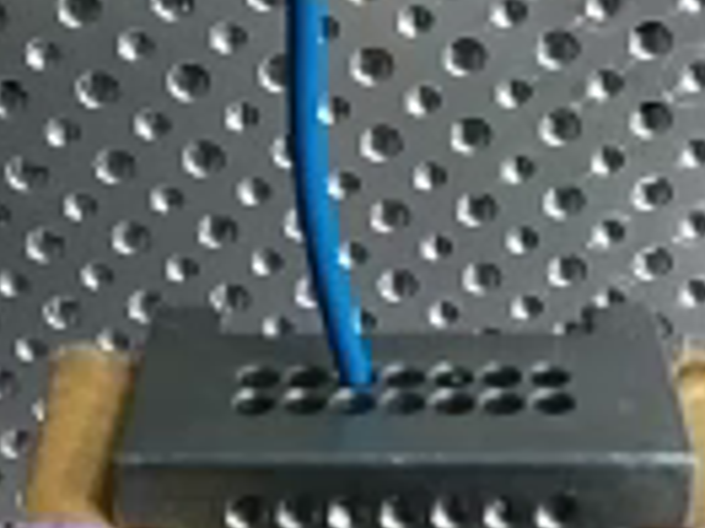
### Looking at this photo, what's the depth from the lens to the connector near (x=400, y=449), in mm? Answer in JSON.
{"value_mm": 111}

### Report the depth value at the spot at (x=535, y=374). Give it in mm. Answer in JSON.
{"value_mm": 119}

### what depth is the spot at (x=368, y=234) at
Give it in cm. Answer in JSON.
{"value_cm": 37.3}

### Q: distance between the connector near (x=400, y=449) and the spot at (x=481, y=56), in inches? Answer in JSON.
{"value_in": 9.7}

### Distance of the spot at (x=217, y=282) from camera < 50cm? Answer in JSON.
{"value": true}

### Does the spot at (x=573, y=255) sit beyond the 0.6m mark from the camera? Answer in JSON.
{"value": false}

